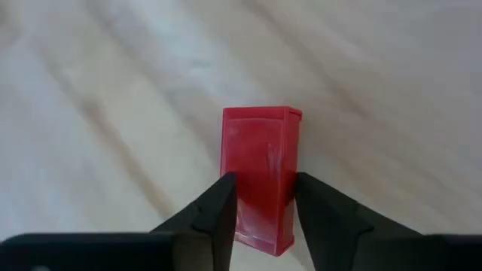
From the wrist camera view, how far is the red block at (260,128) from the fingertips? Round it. 1 inch.
